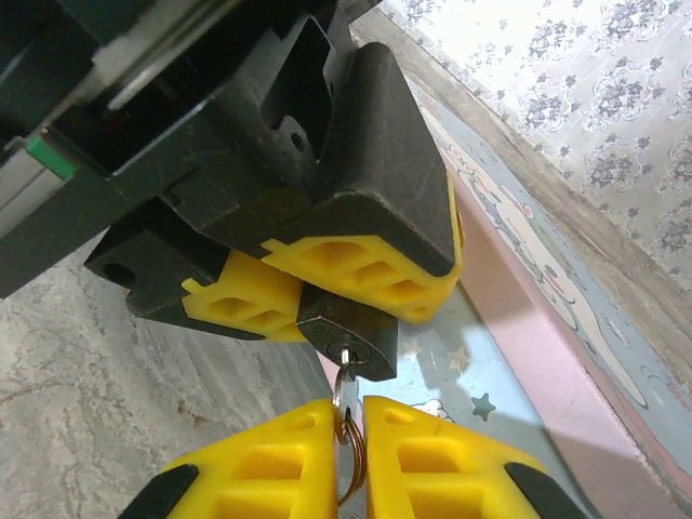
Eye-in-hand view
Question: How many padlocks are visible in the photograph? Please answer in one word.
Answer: One

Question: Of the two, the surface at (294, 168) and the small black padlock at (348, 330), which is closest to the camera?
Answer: surface at (294, 168)

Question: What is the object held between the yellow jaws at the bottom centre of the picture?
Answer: A metal key

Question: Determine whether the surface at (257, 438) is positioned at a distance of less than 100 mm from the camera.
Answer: Yes.

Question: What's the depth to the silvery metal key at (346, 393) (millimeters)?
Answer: 94

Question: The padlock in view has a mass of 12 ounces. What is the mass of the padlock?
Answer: 12 ounces

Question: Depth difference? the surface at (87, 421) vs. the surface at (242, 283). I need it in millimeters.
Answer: 47

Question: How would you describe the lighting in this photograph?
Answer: The scene is brightly lit, with some shadows cast on the pink and blue surfaces.

